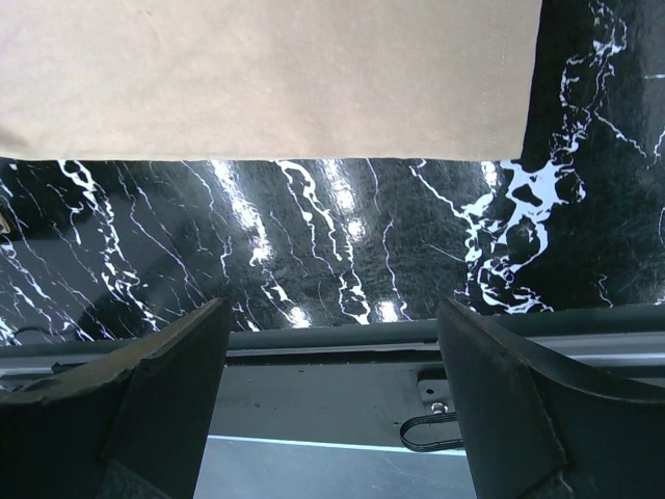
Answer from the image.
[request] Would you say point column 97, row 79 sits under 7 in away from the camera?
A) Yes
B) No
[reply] B
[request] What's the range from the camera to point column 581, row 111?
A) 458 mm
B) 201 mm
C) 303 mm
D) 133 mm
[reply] B
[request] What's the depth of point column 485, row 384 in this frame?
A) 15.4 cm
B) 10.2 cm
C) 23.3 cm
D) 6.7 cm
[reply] B
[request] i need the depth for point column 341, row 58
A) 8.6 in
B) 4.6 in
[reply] A
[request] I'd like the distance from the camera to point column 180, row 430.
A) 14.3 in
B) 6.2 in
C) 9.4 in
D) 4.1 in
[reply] D
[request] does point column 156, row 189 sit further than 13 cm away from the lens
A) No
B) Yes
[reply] B
